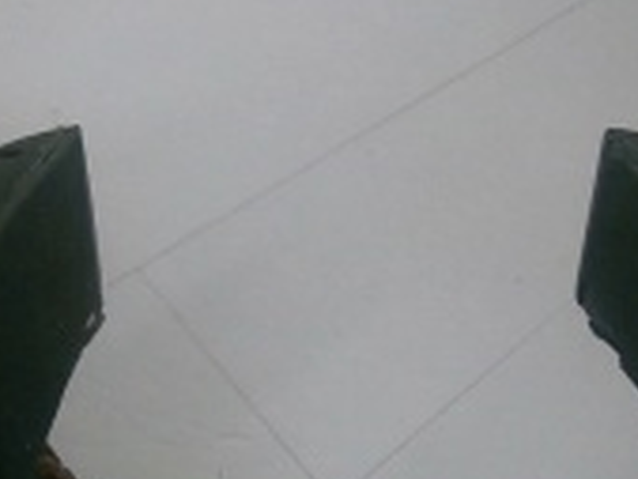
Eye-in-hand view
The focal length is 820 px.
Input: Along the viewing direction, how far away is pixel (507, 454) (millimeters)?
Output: 238
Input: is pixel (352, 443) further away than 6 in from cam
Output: yes
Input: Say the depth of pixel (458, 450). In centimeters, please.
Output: 23.6
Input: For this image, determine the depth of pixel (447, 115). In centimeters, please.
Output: 30.9
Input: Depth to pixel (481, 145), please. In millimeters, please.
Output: 303
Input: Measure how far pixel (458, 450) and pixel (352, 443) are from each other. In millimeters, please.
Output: 31
